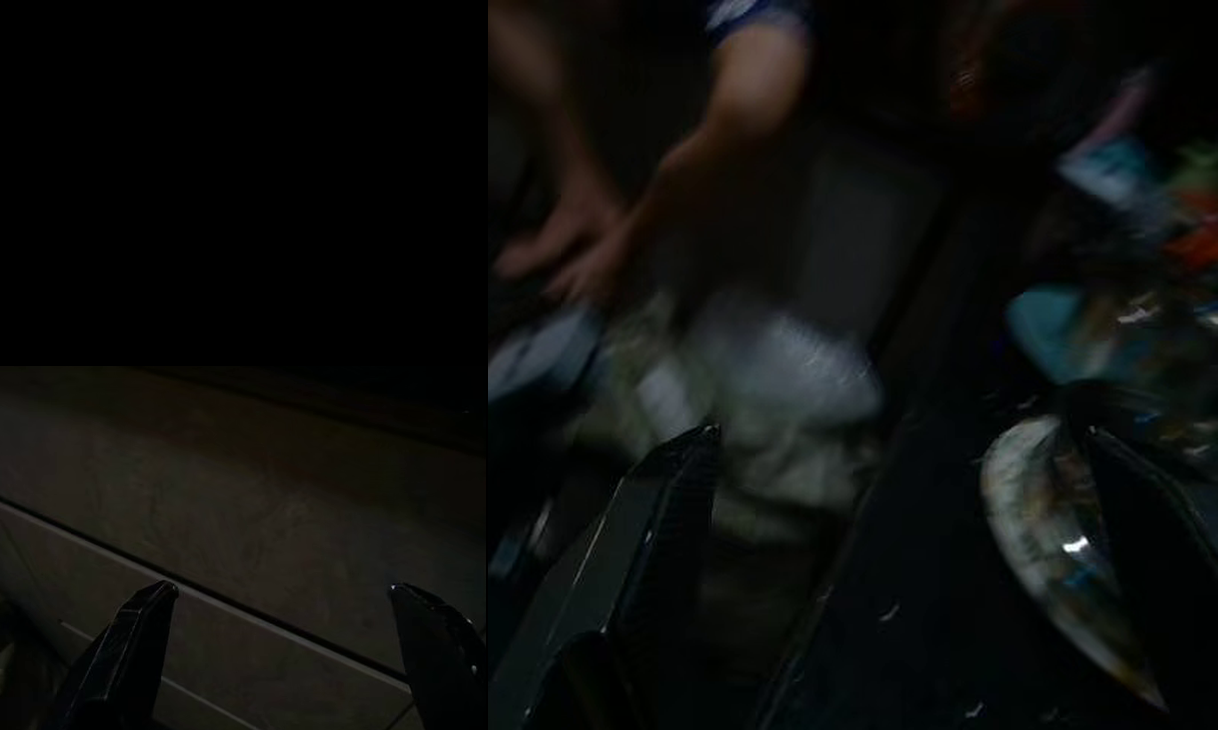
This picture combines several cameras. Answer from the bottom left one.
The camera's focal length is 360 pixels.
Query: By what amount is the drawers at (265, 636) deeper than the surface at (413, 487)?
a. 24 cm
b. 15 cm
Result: b
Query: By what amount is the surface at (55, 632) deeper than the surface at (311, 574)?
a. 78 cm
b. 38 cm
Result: b
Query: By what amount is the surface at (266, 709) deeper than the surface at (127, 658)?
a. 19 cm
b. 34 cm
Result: b
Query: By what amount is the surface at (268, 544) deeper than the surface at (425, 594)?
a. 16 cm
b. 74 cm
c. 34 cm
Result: a
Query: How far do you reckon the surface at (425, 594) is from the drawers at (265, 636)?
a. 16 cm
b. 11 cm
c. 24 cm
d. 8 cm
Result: c
